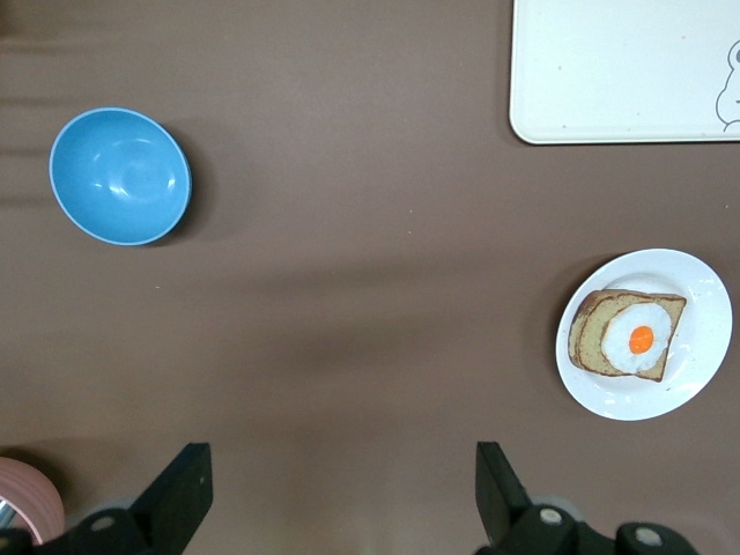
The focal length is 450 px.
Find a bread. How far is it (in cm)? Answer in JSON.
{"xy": [599, 306], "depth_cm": 52.5}
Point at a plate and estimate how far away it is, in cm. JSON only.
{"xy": [653, 271], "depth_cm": 53.7}
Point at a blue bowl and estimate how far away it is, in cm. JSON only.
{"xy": [119, 172], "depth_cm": 48.1}
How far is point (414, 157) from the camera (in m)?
0.51
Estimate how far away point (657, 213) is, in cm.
54.1
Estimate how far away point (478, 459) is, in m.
0.14
